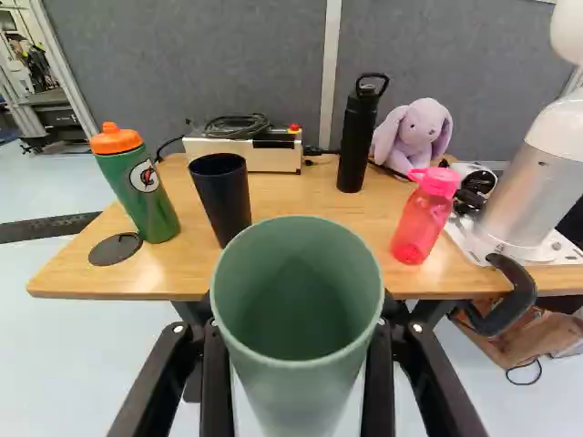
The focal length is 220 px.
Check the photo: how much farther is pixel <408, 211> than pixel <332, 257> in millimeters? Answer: 232
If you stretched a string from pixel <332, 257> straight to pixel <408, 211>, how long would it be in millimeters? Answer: 287
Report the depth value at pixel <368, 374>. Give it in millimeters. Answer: 96
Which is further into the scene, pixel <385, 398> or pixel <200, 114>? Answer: pixel <200, 114>
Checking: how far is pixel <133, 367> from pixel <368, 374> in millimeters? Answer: 1131
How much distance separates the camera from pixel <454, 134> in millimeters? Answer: 825
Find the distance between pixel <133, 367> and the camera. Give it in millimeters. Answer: 843
